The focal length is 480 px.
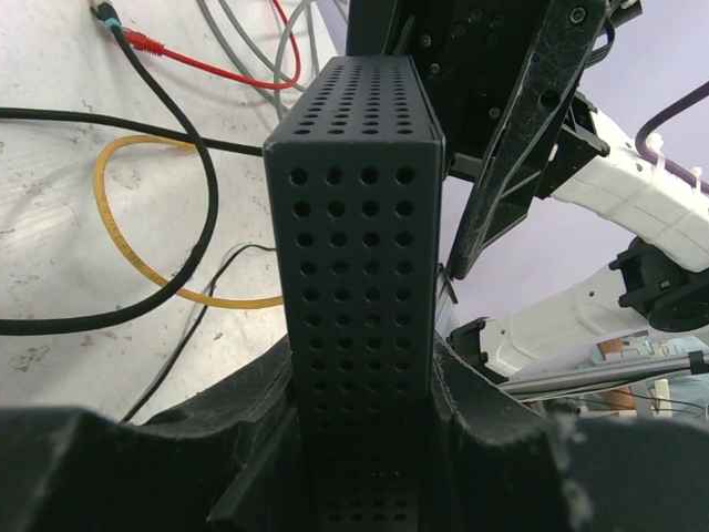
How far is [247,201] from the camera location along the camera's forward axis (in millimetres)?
500

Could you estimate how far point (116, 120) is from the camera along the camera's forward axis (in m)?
0.383

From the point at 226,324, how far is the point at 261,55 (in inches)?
13.21

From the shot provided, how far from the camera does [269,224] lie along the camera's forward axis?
1.709ft

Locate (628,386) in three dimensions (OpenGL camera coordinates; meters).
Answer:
(0.526, -0.231, -0.879)

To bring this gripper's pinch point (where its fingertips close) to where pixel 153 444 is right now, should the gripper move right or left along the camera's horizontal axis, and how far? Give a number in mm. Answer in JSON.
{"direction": "left", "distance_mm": 19}

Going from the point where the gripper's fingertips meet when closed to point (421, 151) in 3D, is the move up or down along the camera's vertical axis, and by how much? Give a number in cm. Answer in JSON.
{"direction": "up", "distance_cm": 3.5}

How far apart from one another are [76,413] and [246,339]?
0.426 meters

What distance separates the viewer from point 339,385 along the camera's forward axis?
9.2 cm

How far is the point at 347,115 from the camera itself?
0.080 meters

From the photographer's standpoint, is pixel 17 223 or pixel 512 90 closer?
pixel 512 90

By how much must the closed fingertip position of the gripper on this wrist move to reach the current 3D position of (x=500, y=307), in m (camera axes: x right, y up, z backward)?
(0.284, -0.063, -0.782)

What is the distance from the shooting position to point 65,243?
1.083 feet

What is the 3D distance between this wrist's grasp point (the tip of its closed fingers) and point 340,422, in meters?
0.066

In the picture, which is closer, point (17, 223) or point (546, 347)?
point (17, 223)

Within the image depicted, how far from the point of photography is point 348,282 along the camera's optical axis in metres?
0.079

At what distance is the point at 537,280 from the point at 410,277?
866 mm

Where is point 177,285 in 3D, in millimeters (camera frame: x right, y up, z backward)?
(-135, -15, -375)

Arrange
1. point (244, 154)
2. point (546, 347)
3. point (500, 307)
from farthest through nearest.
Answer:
point (500, 307)
point (546, 347)
point (244, 154)

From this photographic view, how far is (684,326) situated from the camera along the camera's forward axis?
444 mm

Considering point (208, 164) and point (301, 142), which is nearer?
point (301, 142)

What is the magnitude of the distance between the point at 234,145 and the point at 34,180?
0.205 meters

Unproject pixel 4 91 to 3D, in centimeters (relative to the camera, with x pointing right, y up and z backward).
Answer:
(-22.5, 11.2, -32.2)

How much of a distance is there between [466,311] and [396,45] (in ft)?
2.664

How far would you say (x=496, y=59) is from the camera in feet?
0.673

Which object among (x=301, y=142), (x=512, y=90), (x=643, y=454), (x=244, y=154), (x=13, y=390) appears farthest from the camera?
(x=244, y=154)

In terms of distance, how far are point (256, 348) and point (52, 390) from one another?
0.181 metres
